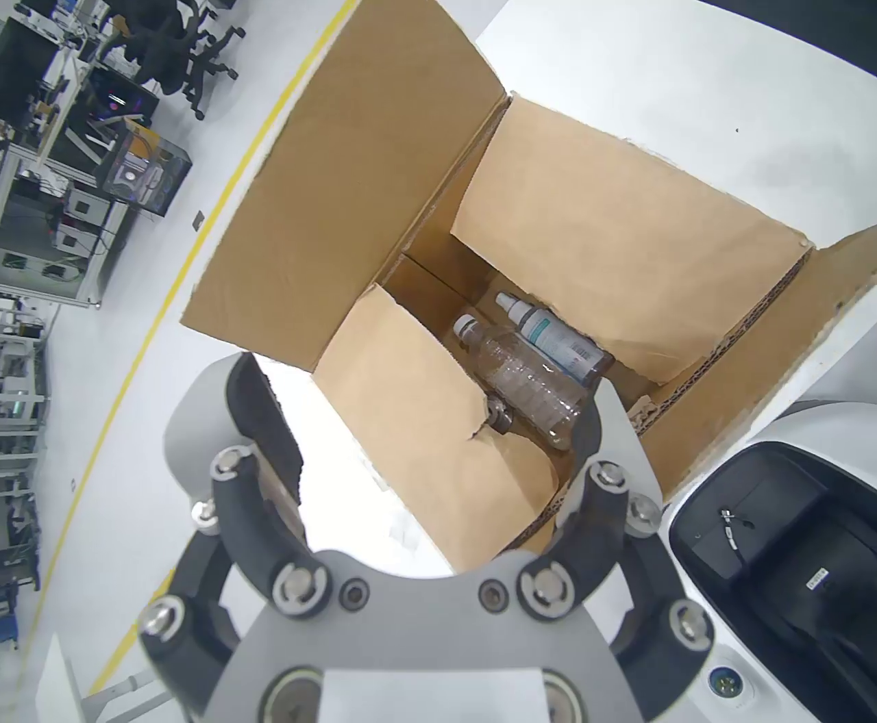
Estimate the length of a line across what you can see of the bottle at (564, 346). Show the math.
Real span ≈ 14.9 cm
Opposite edges: (497, 297), (602, 373)
Span in pixels = √((602 − 497)² + (373 − 297)²) = 130 px
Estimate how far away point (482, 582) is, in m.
0.067
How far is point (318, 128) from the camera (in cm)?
24.2
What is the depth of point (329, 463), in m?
0.500
